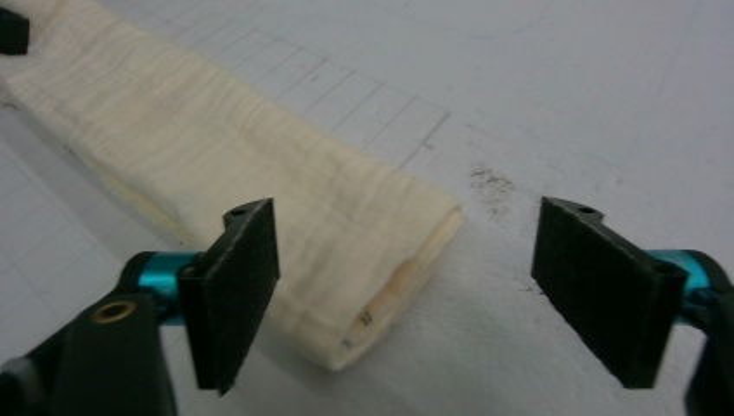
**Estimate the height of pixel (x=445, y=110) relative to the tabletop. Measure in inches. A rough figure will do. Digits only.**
0

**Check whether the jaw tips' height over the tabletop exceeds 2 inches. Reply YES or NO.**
NO

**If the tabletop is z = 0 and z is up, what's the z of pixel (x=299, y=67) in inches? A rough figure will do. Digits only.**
0

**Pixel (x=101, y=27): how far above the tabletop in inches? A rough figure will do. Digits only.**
1

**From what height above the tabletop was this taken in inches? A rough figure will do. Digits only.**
5

